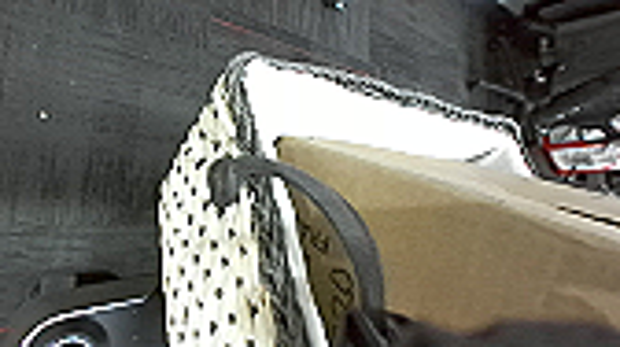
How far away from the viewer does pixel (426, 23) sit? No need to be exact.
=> 1.53 m.
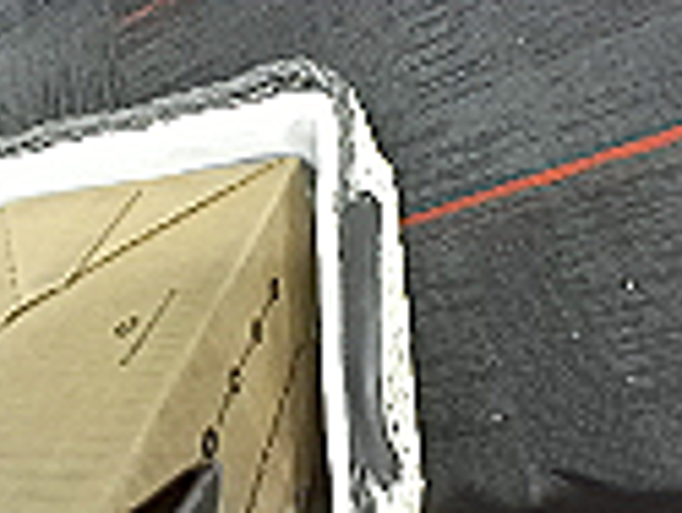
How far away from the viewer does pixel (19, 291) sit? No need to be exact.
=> 0.25 m.
